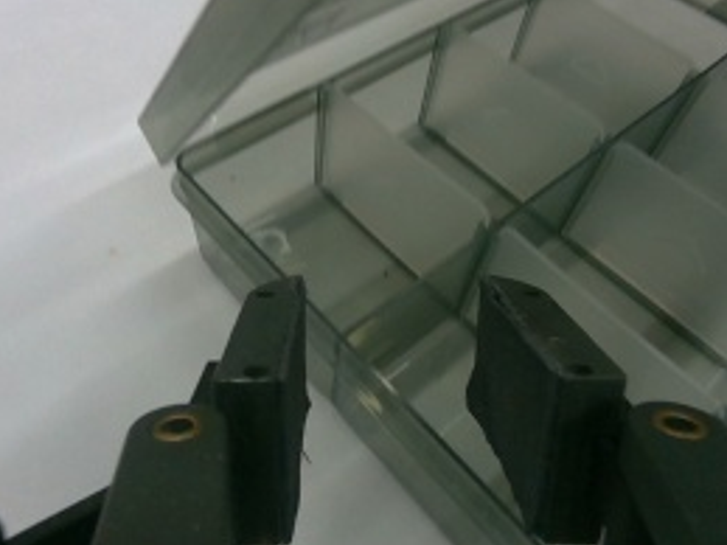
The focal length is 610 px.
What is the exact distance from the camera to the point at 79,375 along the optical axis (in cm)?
16.2

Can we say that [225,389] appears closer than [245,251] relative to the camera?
Yes

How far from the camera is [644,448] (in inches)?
2.43

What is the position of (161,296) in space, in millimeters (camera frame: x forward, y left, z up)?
(179, 60, -7)

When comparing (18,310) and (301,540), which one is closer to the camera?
(301,540)

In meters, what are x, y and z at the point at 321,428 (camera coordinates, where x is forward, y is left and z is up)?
(0.160, 0.011, -0.041)

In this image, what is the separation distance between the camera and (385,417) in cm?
12.4

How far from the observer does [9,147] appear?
0.676ft

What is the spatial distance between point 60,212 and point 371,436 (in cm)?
12.3

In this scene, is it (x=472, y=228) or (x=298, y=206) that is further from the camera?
(x=298, y=206)

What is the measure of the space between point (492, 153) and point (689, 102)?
0.062m

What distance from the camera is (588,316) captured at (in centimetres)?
13.8

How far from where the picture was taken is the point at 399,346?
0.548 ft

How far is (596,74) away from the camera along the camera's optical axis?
0.214m

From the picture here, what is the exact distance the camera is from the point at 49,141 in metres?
0.209

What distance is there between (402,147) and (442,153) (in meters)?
0.065

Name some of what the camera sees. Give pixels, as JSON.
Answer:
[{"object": "lid", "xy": [242, 43]}]

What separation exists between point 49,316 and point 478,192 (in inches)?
5.55
